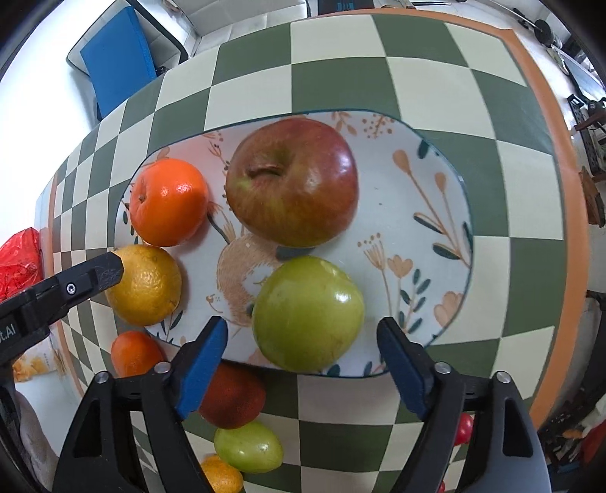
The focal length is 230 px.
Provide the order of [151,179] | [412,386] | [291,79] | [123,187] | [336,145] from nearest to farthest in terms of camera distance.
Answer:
[412,386] < [336,145] < [151,179] < [291,79] < [123,187]

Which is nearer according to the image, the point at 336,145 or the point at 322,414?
the point at 336,145

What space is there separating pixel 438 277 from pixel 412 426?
0.130m

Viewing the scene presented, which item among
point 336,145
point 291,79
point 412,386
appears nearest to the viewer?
point 412,386

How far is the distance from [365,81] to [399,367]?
0.183 m

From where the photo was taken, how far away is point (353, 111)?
4.41 inches

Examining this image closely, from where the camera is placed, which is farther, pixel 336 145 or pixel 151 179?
pixel 151 179

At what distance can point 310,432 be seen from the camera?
0.523 feet

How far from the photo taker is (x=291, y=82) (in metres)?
0.147

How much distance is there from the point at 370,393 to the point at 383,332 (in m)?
0.081

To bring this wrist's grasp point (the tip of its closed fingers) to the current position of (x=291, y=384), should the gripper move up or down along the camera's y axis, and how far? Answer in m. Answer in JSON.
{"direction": "down", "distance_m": 0.061}

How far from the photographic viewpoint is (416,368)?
2.63 inches

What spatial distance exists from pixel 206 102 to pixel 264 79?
0.190 ft

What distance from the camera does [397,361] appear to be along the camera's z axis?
81mm

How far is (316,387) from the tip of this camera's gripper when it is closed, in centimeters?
6.7

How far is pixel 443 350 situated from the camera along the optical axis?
13.2 cm

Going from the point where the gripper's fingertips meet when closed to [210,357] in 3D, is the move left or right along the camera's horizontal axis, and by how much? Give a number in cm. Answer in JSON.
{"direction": "left", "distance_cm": 4.0}

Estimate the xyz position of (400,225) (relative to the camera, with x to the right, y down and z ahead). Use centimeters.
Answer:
(5.9, -1.9, 12.8)

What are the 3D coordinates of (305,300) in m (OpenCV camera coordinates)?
(0.002, 0.018, 0.096)

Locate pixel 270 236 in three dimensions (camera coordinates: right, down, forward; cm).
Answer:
(-1.3, -0.9, 10.0)

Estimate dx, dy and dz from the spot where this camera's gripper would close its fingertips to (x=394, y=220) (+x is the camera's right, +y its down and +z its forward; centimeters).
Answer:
(5.4, -5.8, 0.0)

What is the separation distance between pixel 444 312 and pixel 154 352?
234mm

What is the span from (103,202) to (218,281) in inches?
8.42

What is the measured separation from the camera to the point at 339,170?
8.8cm

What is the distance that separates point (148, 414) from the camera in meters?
0.045

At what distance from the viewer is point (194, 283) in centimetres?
16.7

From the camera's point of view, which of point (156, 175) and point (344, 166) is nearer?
point (344, 166)
